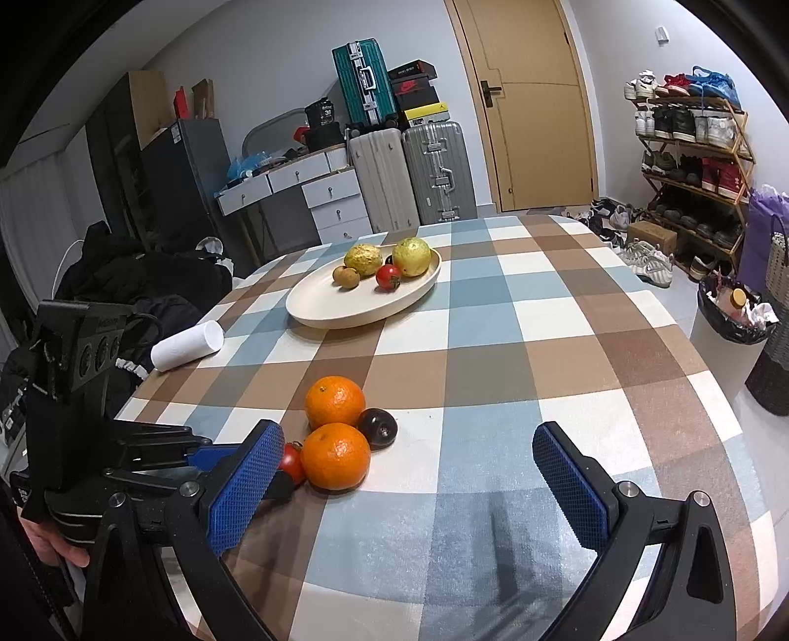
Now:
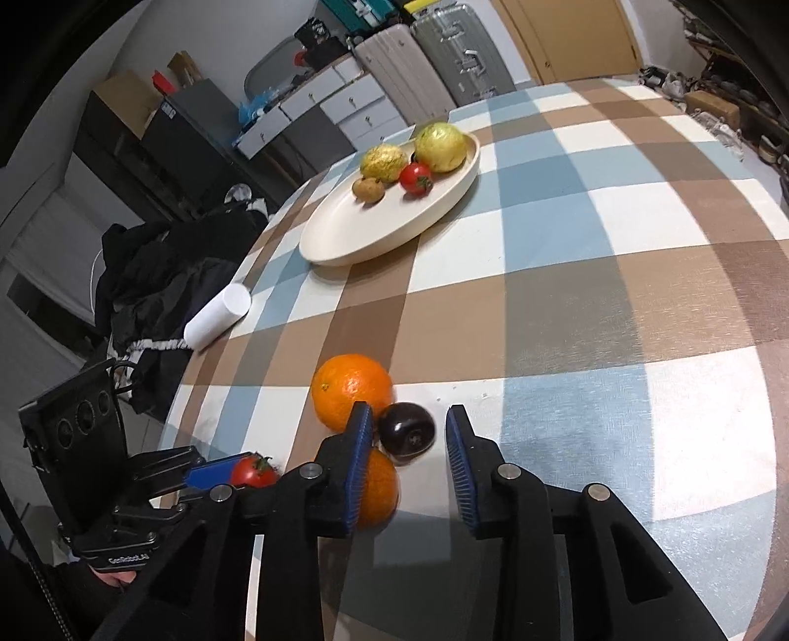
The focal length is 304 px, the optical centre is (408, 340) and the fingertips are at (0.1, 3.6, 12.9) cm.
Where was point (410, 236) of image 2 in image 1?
[379, 317]
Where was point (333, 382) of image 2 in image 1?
[330, 386]
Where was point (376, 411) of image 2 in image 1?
[357, 414]
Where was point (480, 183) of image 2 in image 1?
[436, 289]
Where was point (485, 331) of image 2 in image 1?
[431, 381]
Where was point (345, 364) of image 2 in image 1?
[338, 382]
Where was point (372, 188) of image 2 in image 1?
[352, 276]
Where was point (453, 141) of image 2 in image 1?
[423, 254]
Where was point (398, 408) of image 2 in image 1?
[374, 411]
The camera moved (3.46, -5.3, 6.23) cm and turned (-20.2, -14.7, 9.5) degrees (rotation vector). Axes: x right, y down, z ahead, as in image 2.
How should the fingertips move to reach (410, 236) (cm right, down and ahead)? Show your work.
Match in image 1: (379, 317)
Lens distortion: small
Without the rotation = (379, 317) rotated by (20.2, 14.7, -9.5) degrees = (446, 200)
Disparity in x = 446 − 410 = 36 px
Pixels from centre = 446 − 408 = 38 px
Depth = (focal length × move right − pixels from centre × move ahead) / disparity = (304 × 3.46 − 38 × 6.23) / 36 = (1051.84 − 236.74) / 36 = 815.1 / 36 = 22.6 cm
Right of the camera ≈ 0.1 cm
Down from the camera ≈ -8.1 cm
From the fingertips = (right, down, depth) − fingertips = (0.1, -8.1, 22.6) − (0.1, 3.6, 12.9) = (0.0, -11.7, 9.7) cm
Would closing now pinch that exact spot? no
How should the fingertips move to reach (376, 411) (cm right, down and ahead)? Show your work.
Match in image 1: (357, 414)
Lens distortion: small
Without the rotation = (357, 414) rotated by (20.2, 14.7, -9.5) degrees = (440, 306)
Disparity in y = 306 − 411 = -105 px
Pixels from centre = 306 − 340 = -34 px
Depth = (focal length × move down − pixels from centre × move ahead) / disparity = (304 × (-5.3) − (-34) × 6.23) / (-105) = (-1611.2 − (-211.82)) / (-105) = -1399.38 / (-105) = 13.3 cm
Right of the camera = (x − centre x) × depth / focal length = (376 − 408) × 13.3 / 304 = -1.4 cm
Down from the camera = (y − centre y) × depth / focal length = (411 − 340) × 13.3 / 304 = 3.1 cm
From the fingertips = (right, down, depth) − fingertips = (-1.4, 3.1, 13.3) − (0.1, 3.6, 12.9) = (-1.5, -0.5, 0.4) cm
Would closing now pinch that exact spot? yes
